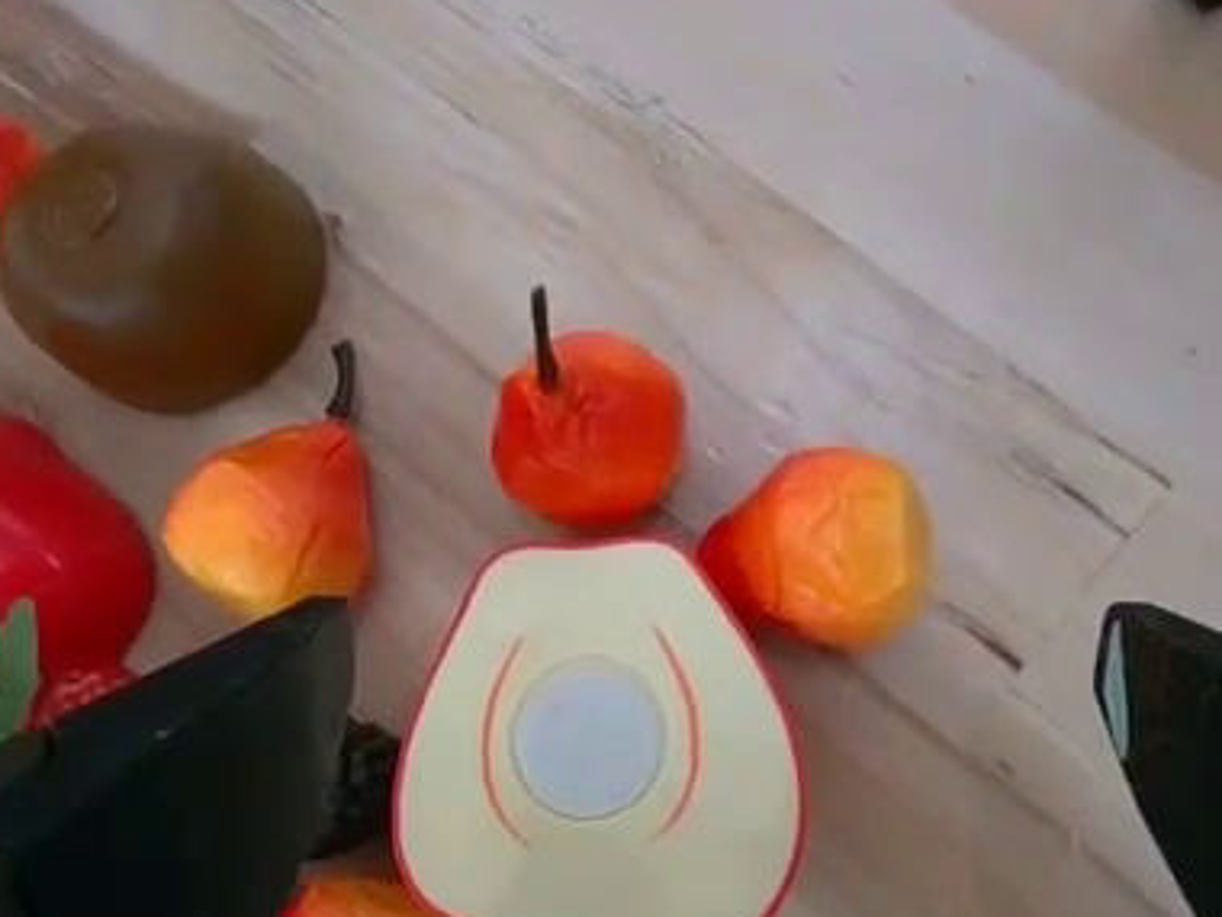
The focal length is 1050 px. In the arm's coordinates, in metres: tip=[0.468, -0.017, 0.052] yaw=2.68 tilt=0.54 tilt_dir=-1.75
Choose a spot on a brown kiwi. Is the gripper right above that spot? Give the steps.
Brown kiwi: pixel (162, 268)
Where the gripper would land: (753, 641)
Gap right in the picture ≈ -0.091 m
Gap up in the picture ≈ 0.057 m
Picture right, in the arm's axes = (cos(yaw), sin(yaw)) = (cos(2.68), sin(2.68)) = (-0.895, 0.445)
Picture up, in the arm's axes = (-sin(yaw), cos(yaw)) = (-0.445, -0.895)
Move = gap right * picture right + gap up * picture up = -0.091 * (-0.895, 0.445) + 0.057 * (-0.445, -0.895) = (0.056, -0.092) m
New position = tip + move = (0.468, -0.017) + (0.056, -0.092) = (0.524, -0.109) m
Distance to move = sqrt(0.056^2 + (-0.092)^2) = 0.108 m
Lined up (within 0.02 m)? 0.108 >= 0.02, so no
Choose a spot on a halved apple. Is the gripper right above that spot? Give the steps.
Halved apple: pixel (599, 793)
Where the gripper would land: (753, 641)
Gap right in the picture ≈ -0.020 m
Gap up in the picture ≈ -0.020 m
Picture right, in the arm's axes = (cos(yaw), sin(yaw)) = (cos(2.68), sin(2.68)) = (-0.895, 0.445)
Picture up, in the arm's axes = (-sin(yaw), cos(yaw)) = (-0.445, -0.895)
Move = gap right * picture right + gap up * picture up = -0.020 * (-0.895, 0.445) + (-0.020) * (-0.445, -0.895) = (0.027, 0.009) m
New position = tip + move = (0.468, -0.017) + (0.027, 0.009) = (0.495, -0.008) m
Distance to move = sqrt(0.027^2 + 0.009^2) = 0.028 m
Lined up (within 0.02 m)? 0.028 >= 0.02, so no
